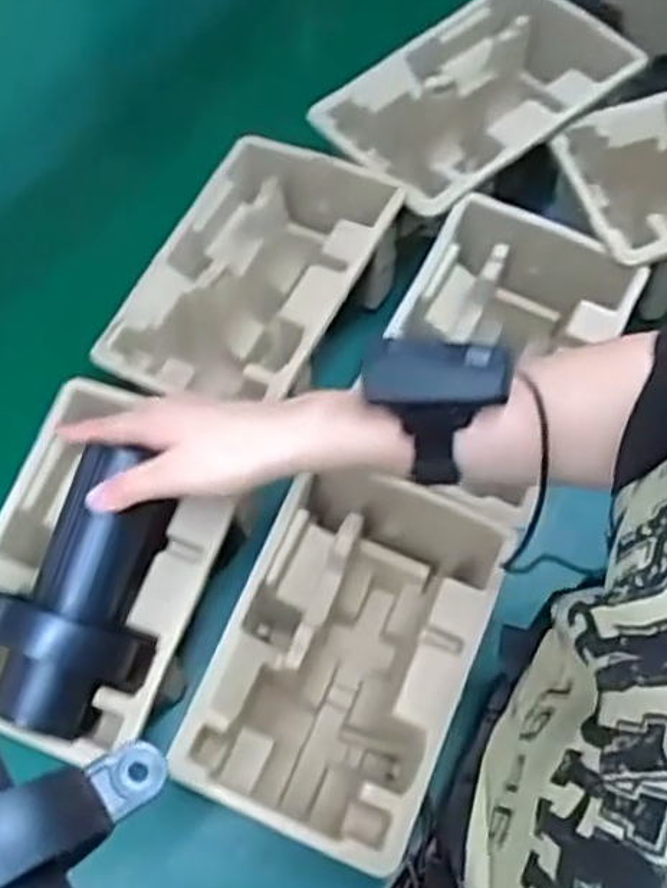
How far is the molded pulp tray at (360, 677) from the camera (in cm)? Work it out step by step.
Edges: (427, 490), (281, 834)
Actual size ≈ 24.5 cm
Apparent size = sqrt((427 - 281)^2 + (834 - 490)^2) = 374 px
Focal length ≈ 900 px
Depth = focal length * actual size / apparent size = 900 * 24.5 / 374 = 59.0 cm
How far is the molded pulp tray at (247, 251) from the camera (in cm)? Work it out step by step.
Edges: (303, 148), (172, 394)
Actual size ≈ 20.8 cm
Apparent size = sqrt((303 - 172)^2 + (394 - 148)^2) = 279 px
Depth = focal length * actual size / apparent size = 900 * 20.8 / 279 = 67.1 cm
